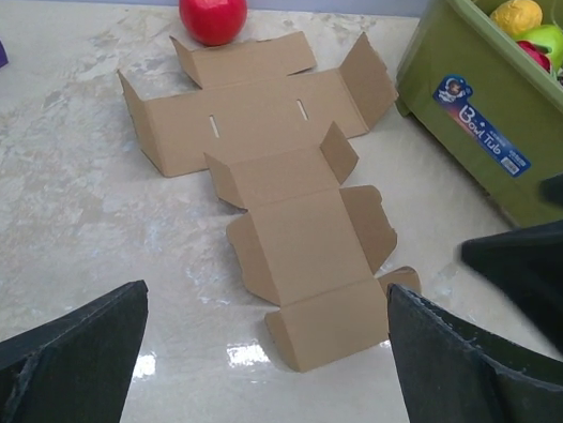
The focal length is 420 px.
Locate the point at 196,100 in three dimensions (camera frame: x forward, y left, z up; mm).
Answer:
(468, 94, 123)

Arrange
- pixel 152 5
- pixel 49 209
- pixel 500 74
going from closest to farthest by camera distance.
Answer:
pixel 500 74, pixel 49 209, pixel 152 5

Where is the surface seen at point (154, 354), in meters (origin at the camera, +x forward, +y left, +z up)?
(0.351, 0.107, -0.122)

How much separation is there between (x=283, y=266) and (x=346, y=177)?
0.385ft

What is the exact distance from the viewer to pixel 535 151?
0.376 meters

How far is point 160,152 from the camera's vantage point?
17.05 inches

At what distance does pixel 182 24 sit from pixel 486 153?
38.1 cm

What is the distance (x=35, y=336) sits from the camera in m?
0.093

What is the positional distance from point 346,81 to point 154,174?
0.254 m

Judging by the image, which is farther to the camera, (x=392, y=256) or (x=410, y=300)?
(x=392, y=256)

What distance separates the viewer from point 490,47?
35.7 cm

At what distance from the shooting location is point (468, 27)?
14.34 inches

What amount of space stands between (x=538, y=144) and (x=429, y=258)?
0.484 ft

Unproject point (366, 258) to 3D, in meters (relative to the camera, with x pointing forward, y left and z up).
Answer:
(0.420, -0.086, -0.048)

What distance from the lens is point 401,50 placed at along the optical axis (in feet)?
1.829

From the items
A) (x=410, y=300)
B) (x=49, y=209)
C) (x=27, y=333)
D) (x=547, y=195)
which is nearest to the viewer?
(x=27, y=333)

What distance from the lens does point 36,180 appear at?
1.310ft

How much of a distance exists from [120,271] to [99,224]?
0.168 ft

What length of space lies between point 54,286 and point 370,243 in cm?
29.9

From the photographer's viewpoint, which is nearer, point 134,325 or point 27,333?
point 27,333

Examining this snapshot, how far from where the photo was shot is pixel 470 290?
0.424 metres

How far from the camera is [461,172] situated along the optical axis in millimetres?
486
